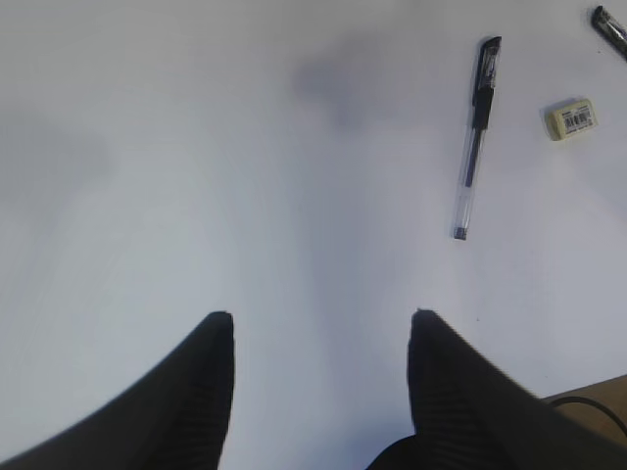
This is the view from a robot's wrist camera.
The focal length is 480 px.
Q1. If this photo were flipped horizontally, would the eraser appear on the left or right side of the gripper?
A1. left

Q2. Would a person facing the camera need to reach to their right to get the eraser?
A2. no

